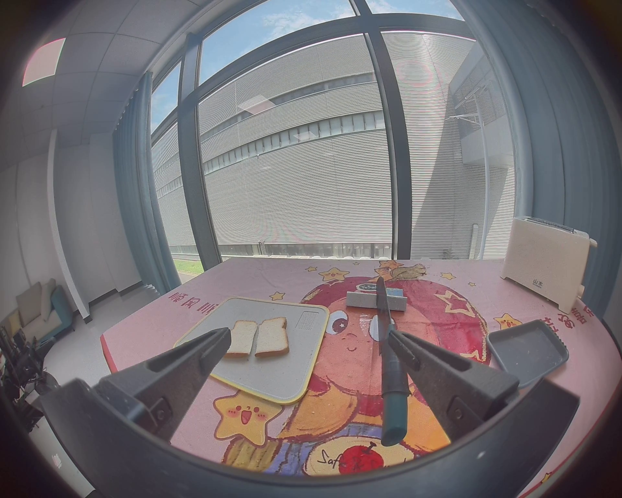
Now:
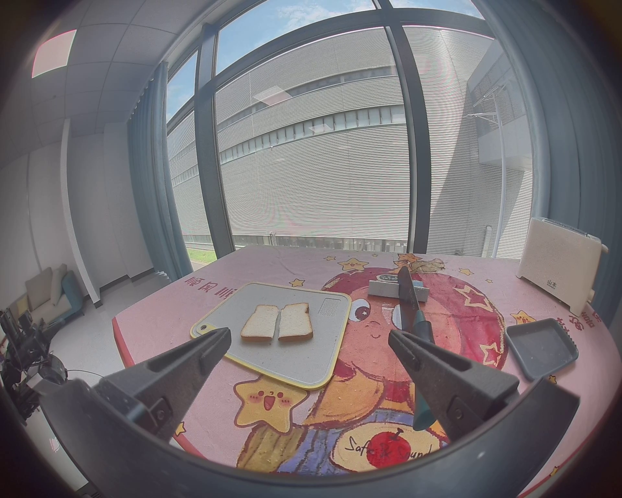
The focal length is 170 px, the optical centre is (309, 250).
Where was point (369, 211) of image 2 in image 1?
[352, 218]
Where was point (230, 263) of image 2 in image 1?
[213, 277]
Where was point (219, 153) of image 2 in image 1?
[203, 164]
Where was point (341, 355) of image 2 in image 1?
[316, 369]
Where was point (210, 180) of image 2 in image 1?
[194, 192]
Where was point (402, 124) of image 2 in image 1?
[384, 129]
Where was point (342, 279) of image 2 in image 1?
[322, 291]
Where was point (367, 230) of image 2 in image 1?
[351, 236]
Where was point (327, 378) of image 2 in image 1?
[302, 393]
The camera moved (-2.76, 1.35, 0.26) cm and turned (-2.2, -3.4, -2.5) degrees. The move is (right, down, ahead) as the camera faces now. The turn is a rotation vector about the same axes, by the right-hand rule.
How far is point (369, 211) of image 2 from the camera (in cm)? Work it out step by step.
Match in image 1: (352, 218)
Lens distortion: small
Without the rotation = (352, 218) rotated by (2.2, 3.4, 2.5) degrees = (365, 213)
Parallax in x = 365 - 369 = -4 px, too small to triangulate
Depth ≈ 86.8 cm
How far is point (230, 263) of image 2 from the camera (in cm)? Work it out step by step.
Match in image 1: (213, 277)
Lens distortion: too large to triangulate
Depth ≈ 55.3 cm
